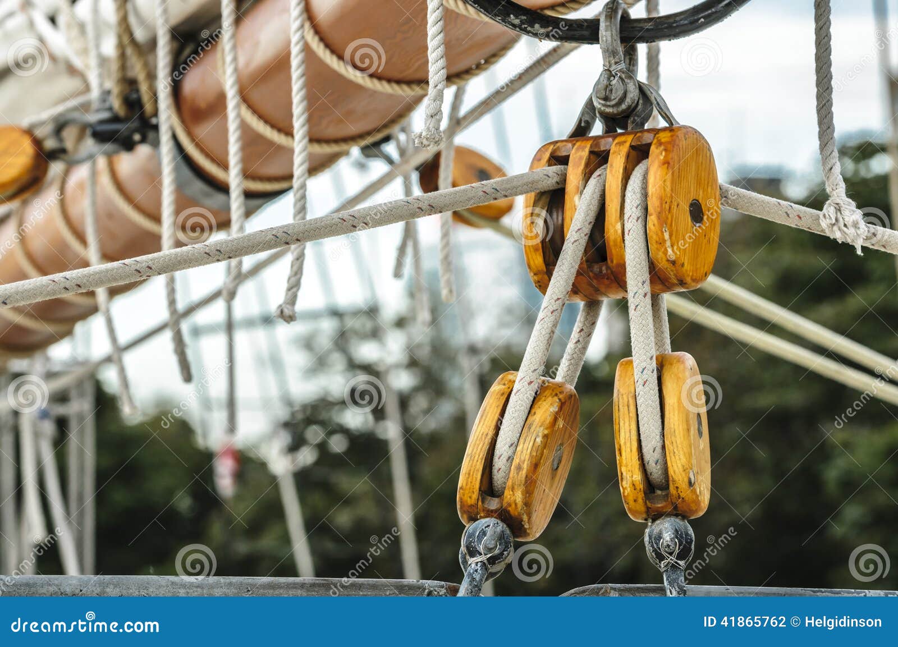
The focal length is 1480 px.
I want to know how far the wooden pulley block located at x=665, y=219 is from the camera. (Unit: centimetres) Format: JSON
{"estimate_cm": 104.5}
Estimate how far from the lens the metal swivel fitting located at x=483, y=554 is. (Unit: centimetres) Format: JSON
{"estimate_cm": 101.6}
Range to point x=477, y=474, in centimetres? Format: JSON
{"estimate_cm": 104.6}
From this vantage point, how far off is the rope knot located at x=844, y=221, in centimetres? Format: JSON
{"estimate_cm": 109.7}
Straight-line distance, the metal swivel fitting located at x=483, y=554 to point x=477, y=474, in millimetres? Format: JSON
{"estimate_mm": 60}
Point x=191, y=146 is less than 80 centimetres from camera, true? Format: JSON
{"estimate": false}
